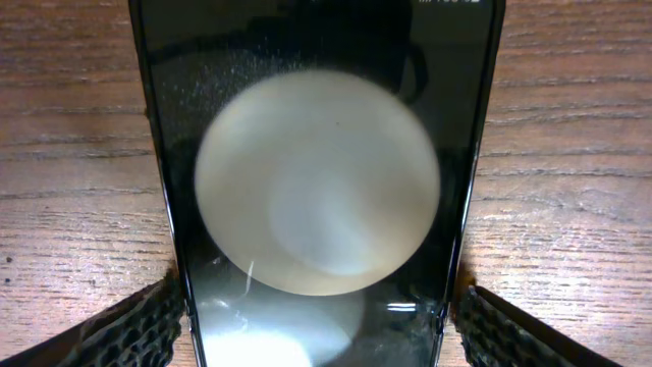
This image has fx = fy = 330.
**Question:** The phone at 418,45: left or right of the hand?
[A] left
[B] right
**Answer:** B

